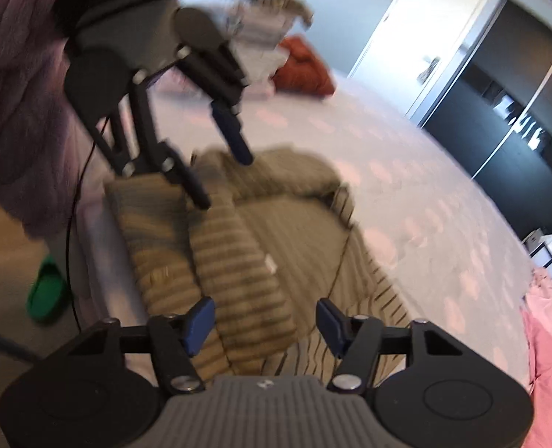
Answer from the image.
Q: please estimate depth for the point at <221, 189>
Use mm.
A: ~229 mm
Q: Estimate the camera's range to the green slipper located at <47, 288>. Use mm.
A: ~502 mm
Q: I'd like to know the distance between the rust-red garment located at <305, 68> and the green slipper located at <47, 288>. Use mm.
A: ~883 mm
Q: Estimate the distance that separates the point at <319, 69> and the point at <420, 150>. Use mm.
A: ~598 mm
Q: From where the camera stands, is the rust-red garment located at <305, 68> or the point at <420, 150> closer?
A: the rust-red garment located at <305, 68>
